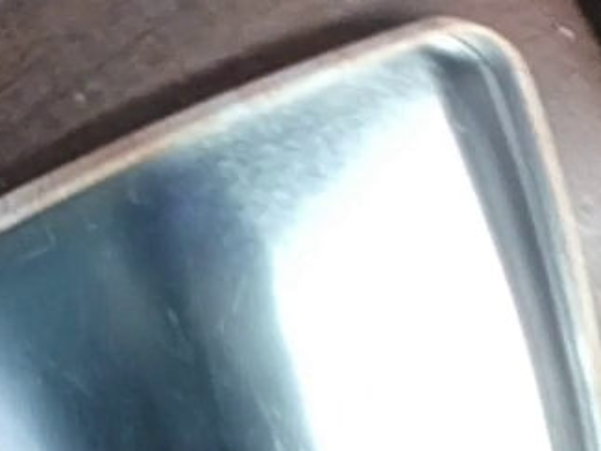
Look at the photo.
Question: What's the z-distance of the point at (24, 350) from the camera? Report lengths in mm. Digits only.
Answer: 98

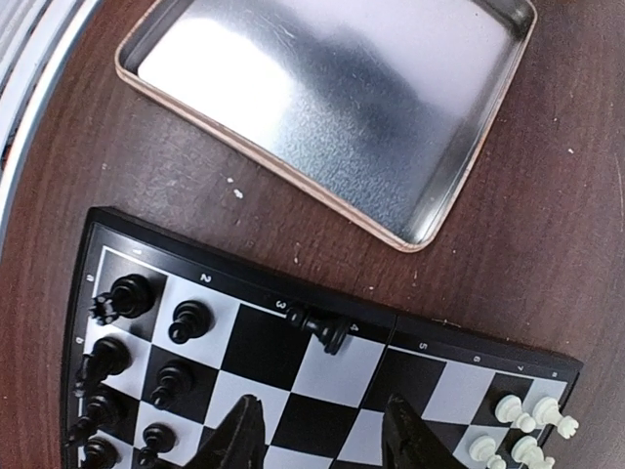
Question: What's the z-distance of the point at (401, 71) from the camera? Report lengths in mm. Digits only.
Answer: 144

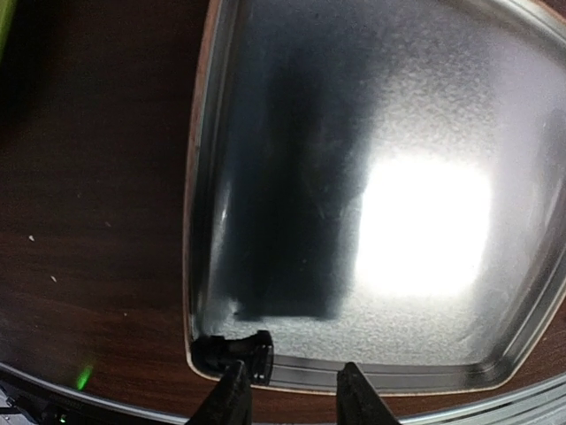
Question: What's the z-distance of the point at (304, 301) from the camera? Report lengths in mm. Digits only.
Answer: 112

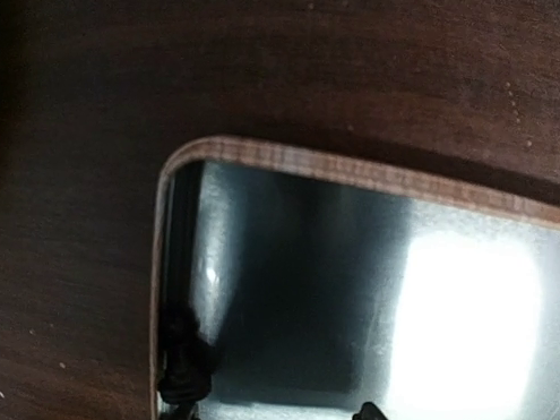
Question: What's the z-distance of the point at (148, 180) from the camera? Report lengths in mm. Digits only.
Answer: 96

